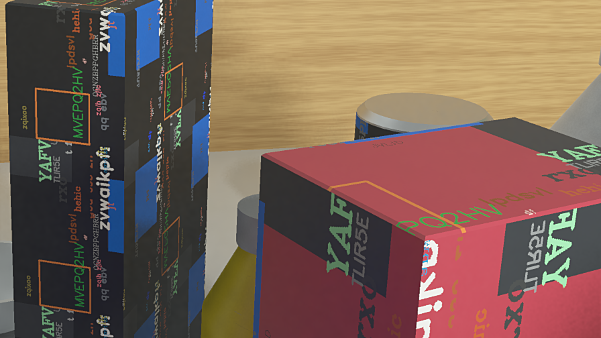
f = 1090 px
- viewer distance to the spot at (230, 19): 83 cm
- viewer distance to the spot at (392, 217): 25 cm
- viewer distance to the spot at (148, 335): 41 cm
- viewer distance to the spot at (213, 241): 68 cm
- viewer distance to the spot at (338, 190): 27 cm
- viewer distance to the spot at (121, 108): 36 cm
- distance from camera to the spot at (302, 128): 88 cm
